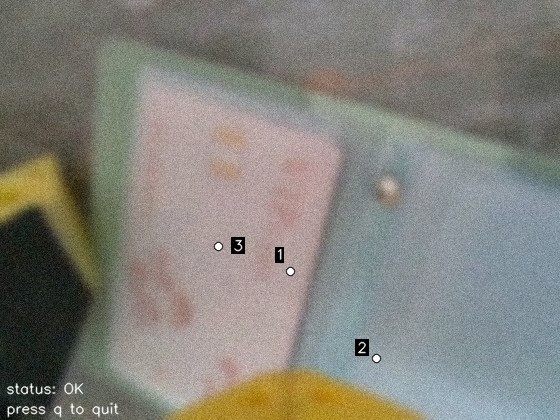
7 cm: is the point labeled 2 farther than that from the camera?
yes
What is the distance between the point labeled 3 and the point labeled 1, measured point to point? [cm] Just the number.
2.2
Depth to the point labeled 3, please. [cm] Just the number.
13.6
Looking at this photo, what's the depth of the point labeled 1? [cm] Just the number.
12.7
